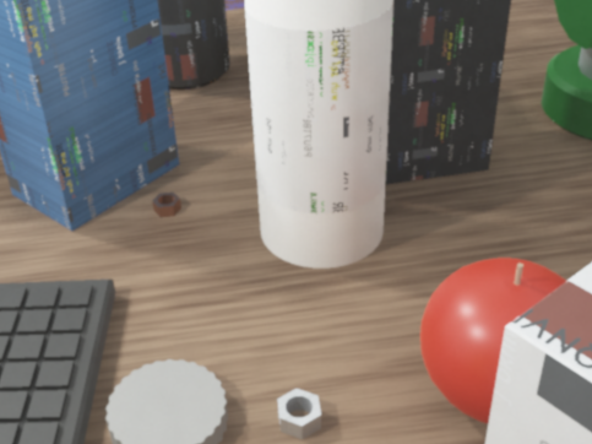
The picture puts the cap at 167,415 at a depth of 372 mm.
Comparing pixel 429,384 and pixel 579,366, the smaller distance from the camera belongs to pixel 579,366.
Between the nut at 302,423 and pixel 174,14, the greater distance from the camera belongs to pixel 174,14.
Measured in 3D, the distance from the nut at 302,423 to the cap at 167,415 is 63 mm.
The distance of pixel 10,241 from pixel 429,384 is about 276 mm.
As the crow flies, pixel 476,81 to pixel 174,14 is 243 mm.
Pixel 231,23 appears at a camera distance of 759 mm.
